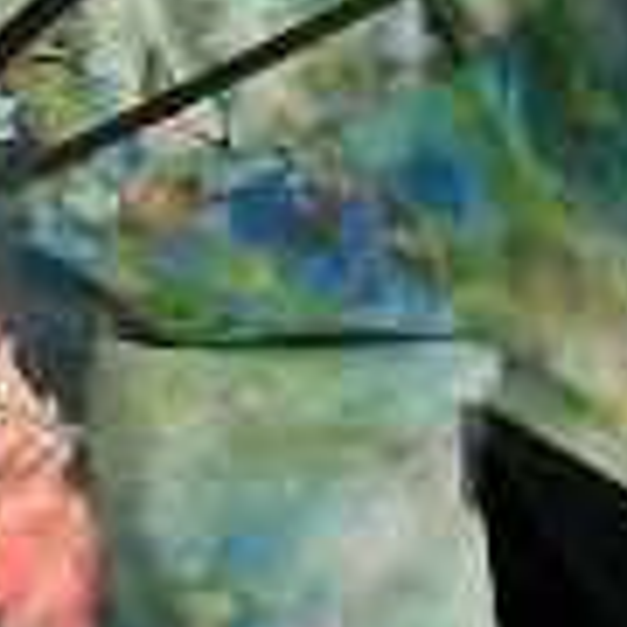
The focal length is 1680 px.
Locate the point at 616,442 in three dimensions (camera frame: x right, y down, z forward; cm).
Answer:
(7.2, 3.1, 41.1)

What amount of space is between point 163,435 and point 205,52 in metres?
0.08

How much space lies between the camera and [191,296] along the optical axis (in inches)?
13.54

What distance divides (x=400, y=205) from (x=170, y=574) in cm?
9.2

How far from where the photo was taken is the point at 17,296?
34.6 centimetres

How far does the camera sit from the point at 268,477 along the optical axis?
1.164 feet

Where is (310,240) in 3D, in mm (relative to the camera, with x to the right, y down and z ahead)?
(-1, -15, 351)

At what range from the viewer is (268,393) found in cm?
35.0

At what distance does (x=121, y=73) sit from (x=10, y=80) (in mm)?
25

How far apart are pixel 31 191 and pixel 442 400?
97 mm

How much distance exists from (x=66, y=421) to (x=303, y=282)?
59 millimetres

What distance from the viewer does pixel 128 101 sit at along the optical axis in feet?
1.15

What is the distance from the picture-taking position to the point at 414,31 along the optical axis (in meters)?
0.38

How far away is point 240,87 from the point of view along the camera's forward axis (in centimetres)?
36.4

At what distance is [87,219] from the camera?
1.127 ft

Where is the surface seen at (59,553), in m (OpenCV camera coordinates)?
(-0.054, 0.051, 0.355)

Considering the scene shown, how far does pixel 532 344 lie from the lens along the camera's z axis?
371 millimetres

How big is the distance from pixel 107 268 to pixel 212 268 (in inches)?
0.85
